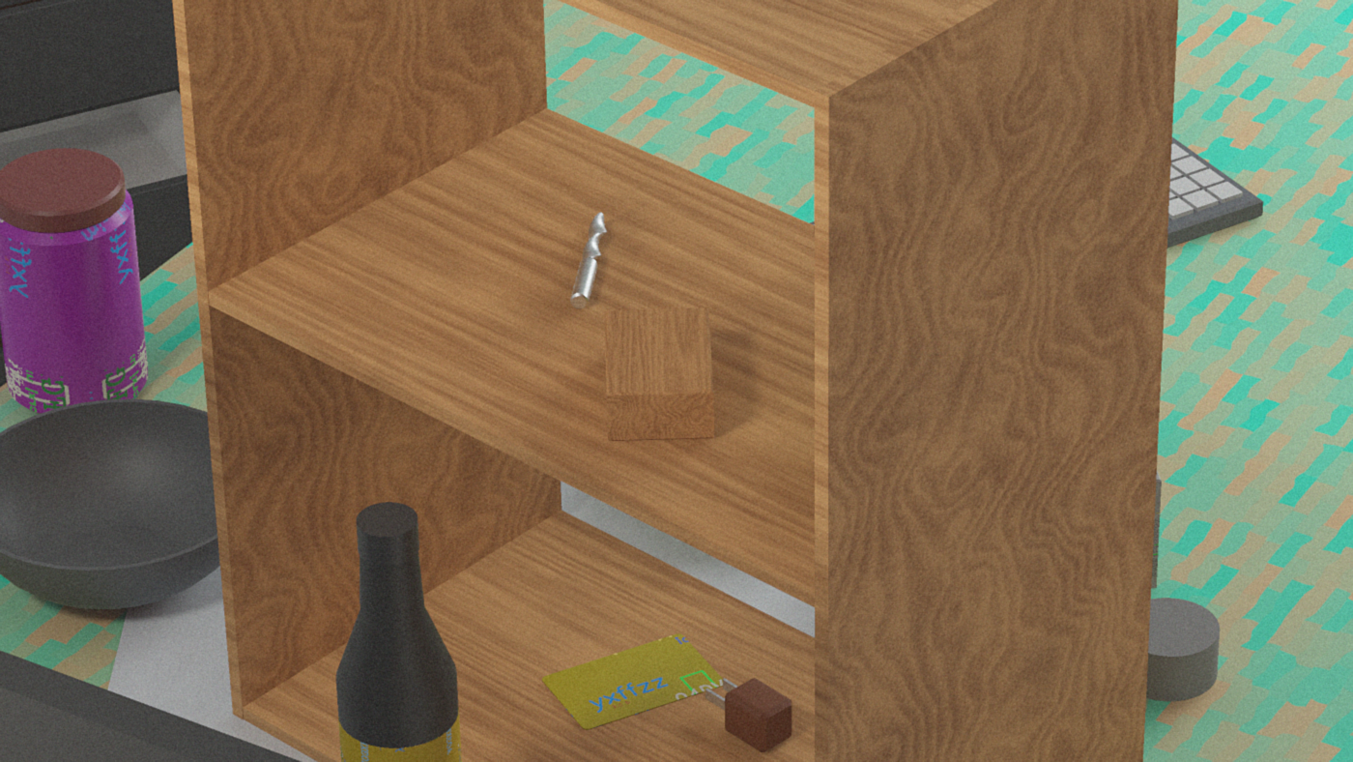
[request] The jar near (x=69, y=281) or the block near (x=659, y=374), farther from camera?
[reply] The jar
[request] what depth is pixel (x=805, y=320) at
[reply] Roughly 2.33 m
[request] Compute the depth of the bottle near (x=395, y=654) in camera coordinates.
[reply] Roughly 2.28 m
